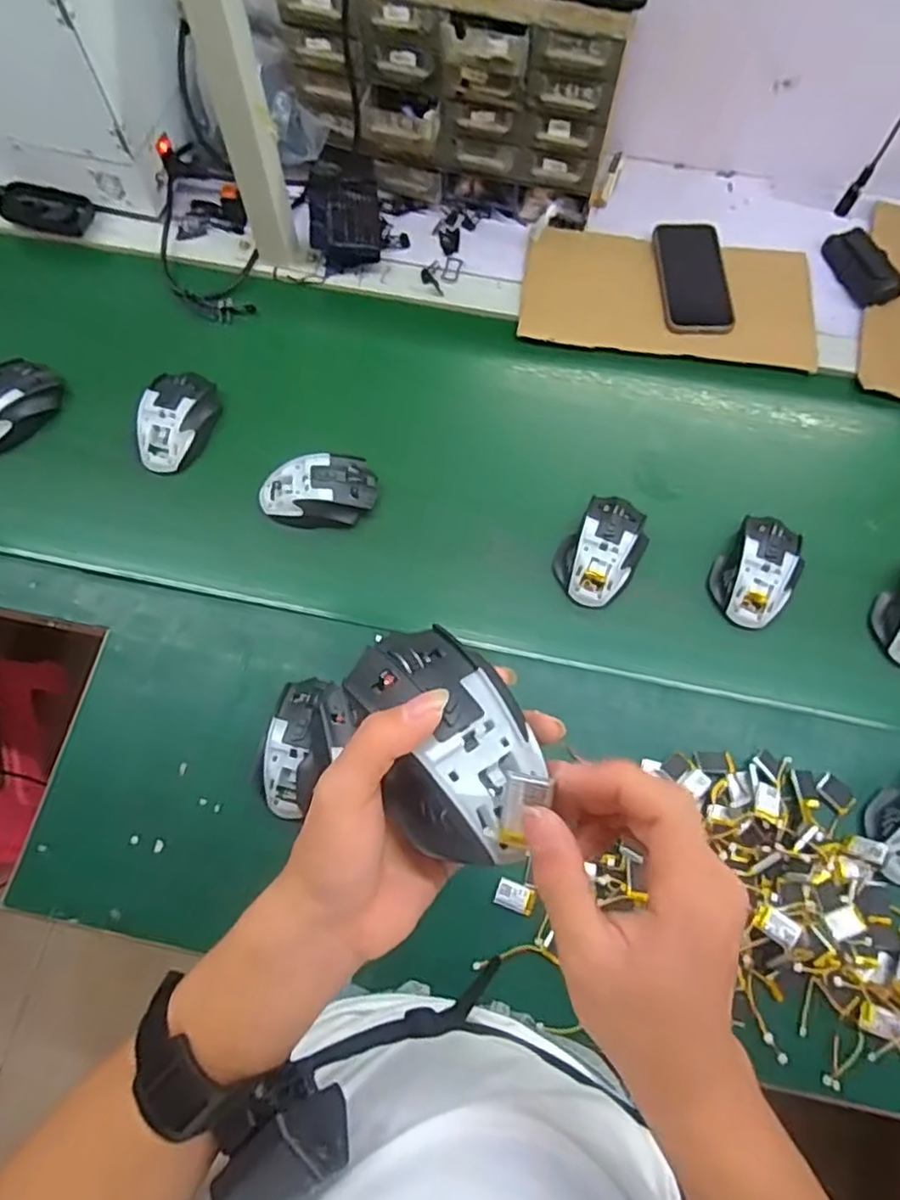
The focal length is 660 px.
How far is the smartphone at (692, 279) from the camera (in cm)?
76.7
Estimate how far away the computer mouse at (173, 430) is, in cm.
69.6
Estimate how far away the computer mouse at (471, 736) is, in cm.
29.7
